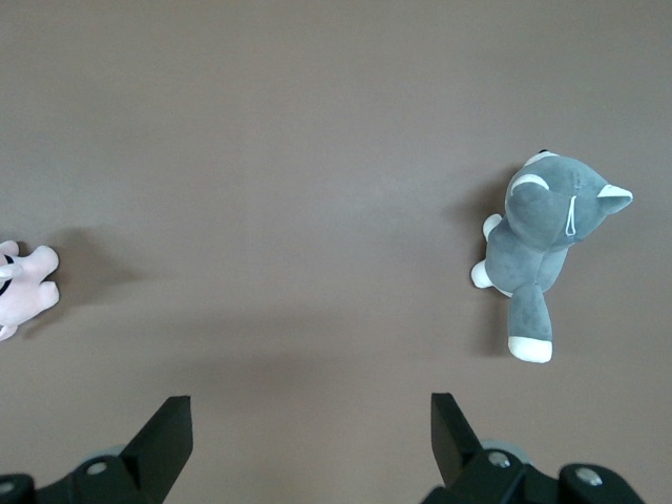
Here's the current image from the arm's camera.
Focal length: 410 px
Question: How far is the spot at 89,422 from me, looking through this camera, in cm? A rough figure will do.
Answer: 62 cm

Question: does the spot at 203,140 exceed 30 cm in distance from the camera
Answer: Yep

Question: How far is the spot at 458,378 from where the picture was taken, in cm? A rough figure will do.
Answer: 62 cm

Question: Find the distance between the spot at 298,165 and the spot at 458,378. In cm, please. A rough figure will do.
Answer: 40 cm

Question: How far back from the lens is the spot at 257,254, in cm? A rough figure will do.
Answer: 61 cm

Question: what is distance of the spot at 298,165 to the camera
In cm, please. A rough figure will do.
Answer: 61 cm

